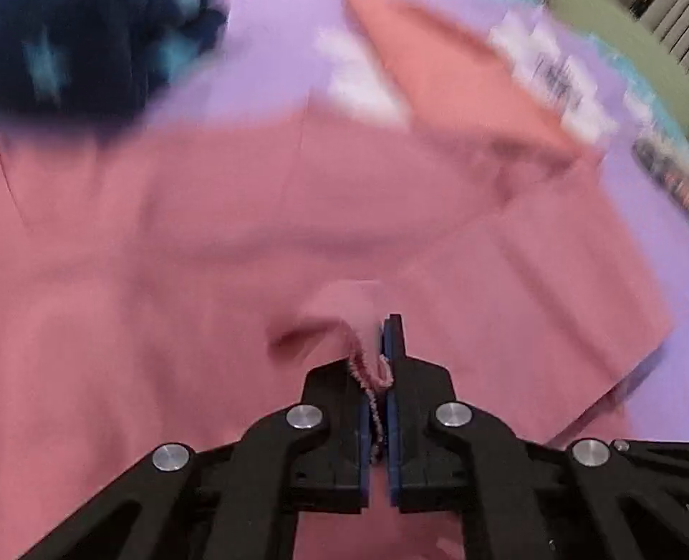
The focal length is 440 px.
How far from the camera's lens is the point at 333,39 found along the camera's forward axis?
325mm

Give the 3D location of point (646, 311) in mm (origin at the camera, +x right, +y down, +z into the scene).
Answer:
(177, 25, 216)

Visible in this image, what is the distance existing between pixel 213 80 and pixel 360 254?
0.449 ft

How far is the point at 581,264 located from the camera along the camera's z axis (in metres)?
0.22

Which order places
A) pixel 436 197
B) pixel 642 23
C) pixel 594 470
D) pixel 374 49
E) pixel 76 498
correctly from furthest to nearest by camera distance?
1. pixel 642 23
2. pixel 374 49
3. pixel 436 197
4. pixel 76 498
5. pixel 594 470

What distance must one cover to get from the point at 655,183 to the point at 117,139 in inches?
22.22

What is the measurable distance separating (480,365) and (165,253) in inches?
5.38

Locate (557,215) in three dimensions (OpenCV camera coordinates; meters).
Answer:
(0.123, -0.035, 0.232)

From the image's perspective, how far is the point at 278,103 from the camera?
0.23 m

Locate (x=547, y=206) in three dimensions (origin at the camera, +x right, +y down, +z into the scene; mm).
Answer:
(118, -41, 234)

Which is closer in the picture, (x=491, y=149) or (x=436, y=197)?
(x=436, y=197)

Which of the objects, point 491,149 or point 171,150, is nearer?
point 171,150

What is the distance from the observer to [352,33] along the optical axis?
1.154 ft

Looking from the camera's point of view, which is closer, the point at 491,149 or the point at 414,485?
the point at 414,485

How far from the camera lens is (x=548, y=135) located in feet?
1.02

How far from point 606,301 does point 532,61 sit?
46.5 cm

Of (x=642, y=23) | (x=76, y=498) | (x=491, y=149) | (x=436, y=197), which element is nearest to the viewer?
(x=76, y=498)

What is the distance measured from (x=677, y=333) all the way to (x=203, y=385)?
0.31 m

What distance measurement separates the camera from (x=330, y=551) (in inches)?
5.28

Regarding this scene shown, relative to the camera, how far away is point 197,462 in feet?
0.24

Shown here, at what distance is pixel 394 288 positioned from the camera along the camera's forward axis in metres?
0.19

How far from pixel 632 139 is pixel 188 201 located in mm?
641

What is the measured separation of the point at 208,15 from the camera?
0.26 metres
